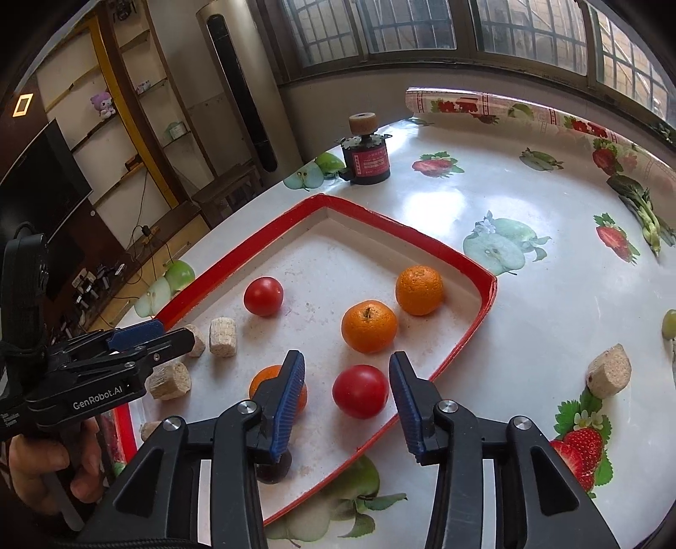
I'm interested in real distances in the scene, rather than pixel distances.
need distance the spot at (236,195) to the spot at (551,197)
63.2 inches
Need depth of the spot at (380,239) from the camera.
9.3 inches
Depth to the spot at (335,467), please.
5.1 inches
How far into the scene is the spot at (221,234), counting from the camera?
11.4 inches
